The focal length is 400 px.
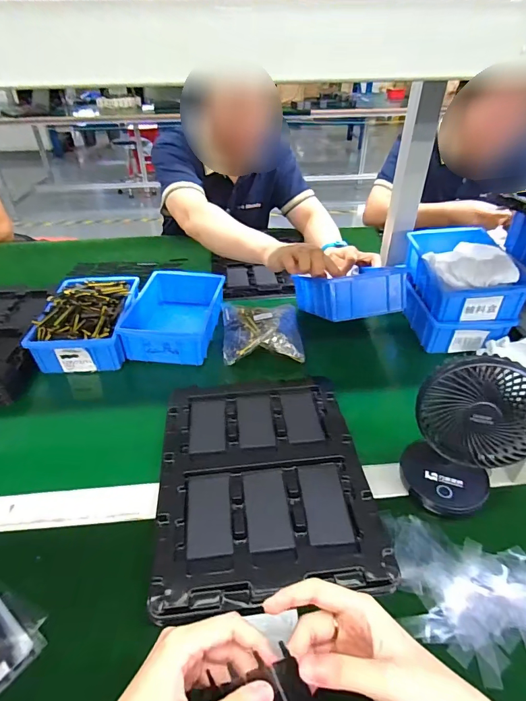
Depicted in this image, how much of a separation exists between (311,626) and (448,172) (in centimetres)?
118.1

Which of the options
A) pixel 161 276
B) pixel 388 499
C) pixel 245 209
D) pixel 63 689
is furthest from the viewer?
pixel 245 209

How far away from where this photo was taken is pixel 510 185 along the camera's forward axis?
3.465 ft

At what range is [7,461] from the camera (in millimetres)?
629

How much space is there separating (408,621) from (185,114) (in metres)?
1.00

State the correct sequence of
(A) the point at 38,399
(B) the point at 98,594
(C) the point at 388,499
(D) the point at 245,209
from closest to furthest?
(B) the point at 98,594 < (C) the point at 388,499 < (A) the point at 38,399 < (D) the point at 245,209

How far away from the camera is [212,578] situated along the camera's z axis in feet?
1.16

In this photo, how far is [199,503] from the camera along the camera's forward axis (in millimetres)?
412

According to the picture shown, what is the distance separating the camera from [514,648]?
0.33 meters

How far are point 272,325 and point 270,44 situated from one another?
601mm

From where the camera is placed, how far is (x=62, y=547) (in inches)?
16.06

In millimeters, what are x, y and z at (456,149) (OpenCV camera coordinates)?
(516, -535, 1060)

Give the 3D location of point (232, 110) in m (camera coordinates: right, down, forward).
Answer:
(-0.067, -0.526, 0.873)

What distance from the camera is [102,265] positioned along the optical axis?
0.92m

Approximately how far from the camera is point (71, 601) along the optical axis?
1.211 feet

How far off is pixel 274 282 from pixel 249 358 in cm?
26.3

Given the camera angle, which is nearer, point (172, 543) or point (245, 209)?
point (172, 543)

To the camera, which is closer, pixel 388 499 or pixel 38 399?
pixel 388 499

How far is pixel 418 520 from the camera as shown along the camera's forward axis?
421 mm

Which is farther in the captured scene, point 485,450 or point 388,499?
point 388,499

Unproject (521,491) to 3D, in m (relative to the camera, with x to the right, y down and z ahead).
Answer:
(0.302, 0.164, 0.465)

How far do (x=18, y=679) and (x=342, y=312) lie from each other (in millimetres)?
529

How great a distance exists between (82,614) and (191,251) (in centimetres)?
79.8
